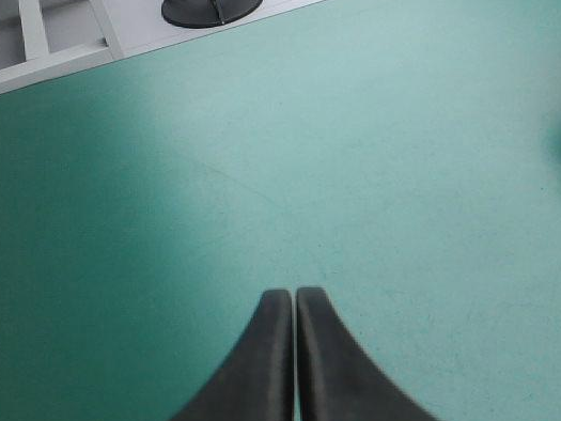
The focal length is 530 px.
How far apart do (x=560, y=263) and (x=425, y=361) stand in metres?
0.116

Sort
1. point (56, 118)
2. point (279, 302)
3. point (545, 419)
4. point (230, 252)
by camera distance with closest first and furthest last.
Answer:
point (279, 302)
point (545, 419)
point (230, 252)
point (56, 118)

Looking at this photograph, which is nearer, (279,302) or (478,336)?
(279,302)

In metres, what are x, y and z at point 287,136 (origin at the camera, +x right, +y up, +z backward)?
(0.007, 0.068, -0.477)

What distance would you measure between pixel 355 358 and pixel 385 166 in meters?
0.358

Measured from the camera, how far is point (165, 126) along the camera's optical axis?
1.683 feet

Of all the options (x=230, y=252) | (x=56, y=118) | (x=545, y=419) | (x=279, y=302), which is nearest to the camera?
(x=279, y=302)

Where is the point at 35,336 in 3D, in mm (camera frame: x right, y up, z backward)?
(-164, -84, -364)

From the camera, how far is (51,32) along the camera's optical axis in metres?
2.711

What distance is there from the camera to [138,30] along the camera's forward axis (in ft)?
9.137

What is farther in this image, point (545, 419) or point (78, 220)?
point (78, 220)

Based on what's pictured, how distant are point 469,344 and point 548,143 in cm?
19.8

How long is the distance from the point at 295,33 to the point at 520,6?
0.819 ft

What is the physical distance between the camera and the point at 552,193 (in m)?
0.387

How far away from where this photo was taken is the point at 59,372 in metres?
0.342

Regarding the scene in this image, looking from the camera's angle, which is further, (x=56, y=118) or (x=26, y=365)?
(x=56, y=118)

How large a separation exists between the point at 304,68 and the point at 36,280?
12.78 inches

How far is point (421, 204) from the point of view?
0.398 m

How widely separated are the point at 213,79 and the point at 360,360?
0.508 m

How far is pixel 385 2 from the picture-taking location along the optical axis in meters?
0.626

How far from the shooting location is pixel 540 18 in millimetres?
551

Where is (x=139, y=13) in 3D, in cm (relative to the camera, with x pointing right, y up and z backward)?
(-78.2, 109.7, -291.8)

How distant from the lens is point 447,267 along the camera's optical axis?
35.6cm
